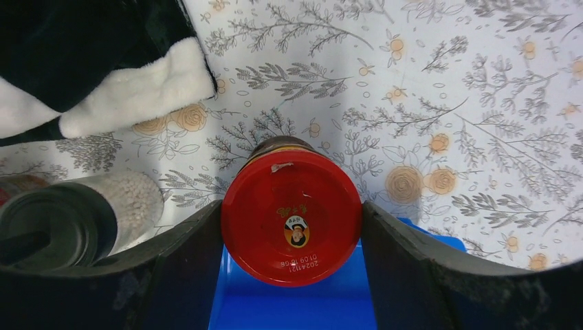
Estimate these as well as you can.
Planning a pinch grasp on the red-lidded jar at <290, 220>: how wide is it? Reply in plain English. Width-wise, the red-lidded jar at <290, 220> comes in at 0.064 metres.
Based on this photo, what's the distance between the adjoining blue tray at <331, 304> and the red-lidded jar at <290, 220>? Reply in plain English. The distance of the adjoining blue tray at <331, 304> from the red-lidded jar at <290, 220> is about 0.202 metres.
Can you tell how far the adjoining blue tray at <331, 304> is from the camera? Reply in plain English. The adjoining blue tray at <331, 304> sits 0.299 metres from the camera.
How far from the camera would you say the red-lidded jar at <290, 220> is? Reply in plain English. The distance between the lens and the red-lidded jar at <290, 220> is 0.136 metres.
